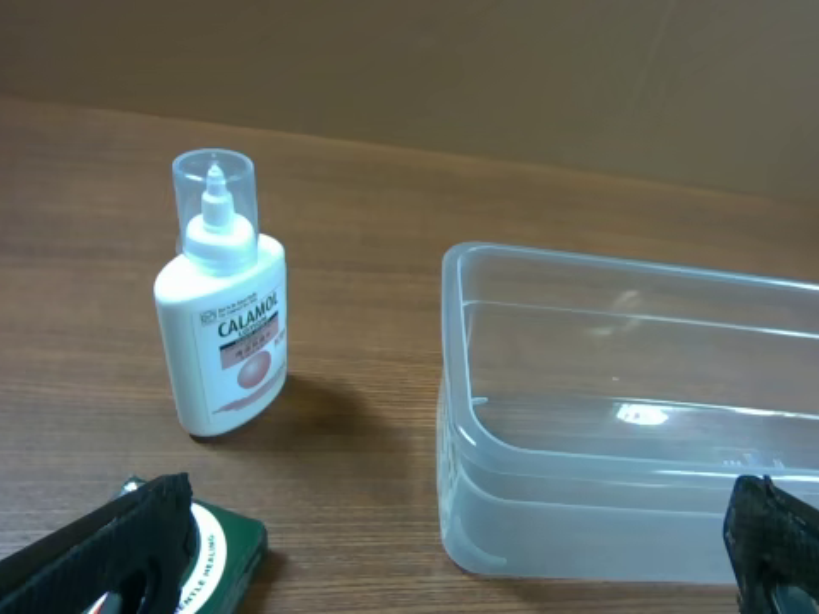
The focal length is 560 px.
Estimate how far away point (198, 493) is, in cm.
25.3
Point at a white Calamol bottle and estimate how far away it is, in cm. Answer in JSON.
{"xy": [220, 297], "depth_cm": 22.8}
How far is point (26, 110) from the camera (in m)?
0.514
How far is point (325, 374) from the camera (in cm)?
32.3
